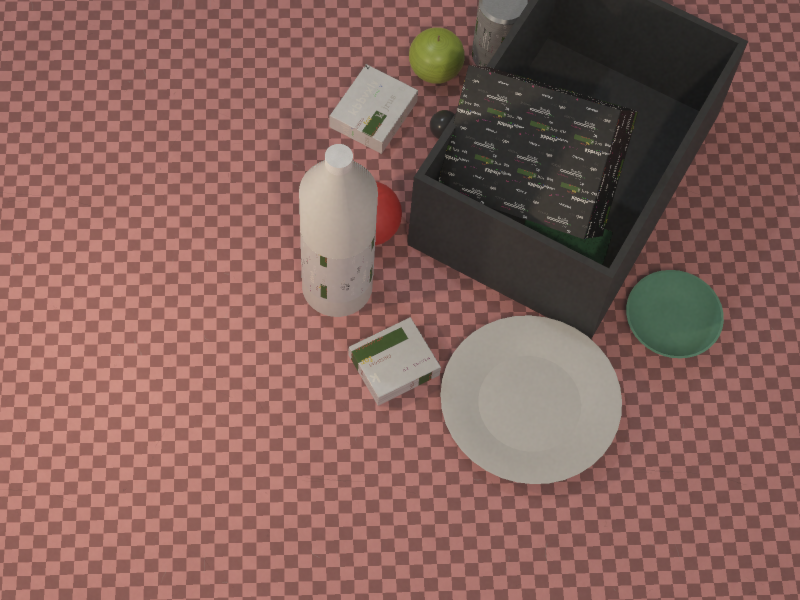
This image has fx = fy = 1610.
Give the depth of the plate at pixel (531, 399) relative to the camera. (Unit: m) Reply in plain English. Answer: The camera depth at the plate at pixel (531, 399) is 1.95 m.
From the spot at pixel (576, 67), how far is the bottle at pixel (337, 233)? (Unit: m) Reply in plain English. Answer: The direct distance between the spot at pixel (576, 67) and the bottle at pixel (337, 233) works out to 0.53 m.
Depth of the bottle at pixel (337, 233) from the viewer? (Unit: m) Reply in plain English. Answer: Along the camera's viewing axis, the bottle at pixel (337, 233) is 1.79 m out.
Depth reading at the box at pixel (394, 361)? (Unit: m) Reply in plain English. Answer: The box at pixel (394, 361) is at a depth of 1.94 m.
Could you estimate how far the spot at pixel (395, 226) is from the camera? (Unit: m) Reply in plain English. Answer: From the lens, the spot at pixel (395, 226) is about 2.00 m away.
